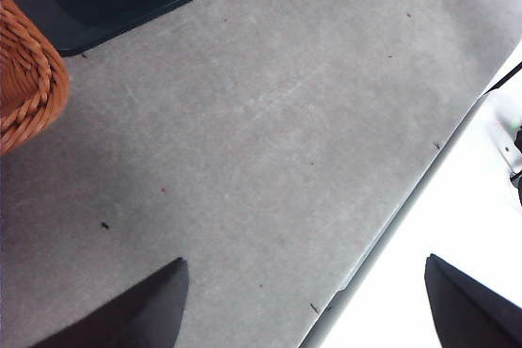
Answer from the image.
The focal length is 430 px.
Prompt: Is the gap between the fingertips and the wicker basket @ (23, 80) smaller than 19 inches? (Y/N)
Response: Y

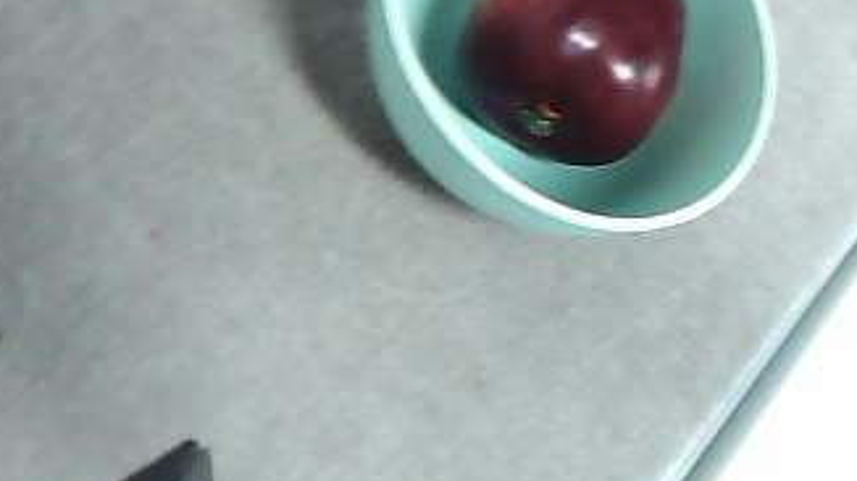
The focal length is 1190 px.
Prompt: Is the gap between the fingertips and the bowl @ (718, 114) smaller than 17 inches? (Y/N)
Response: Y

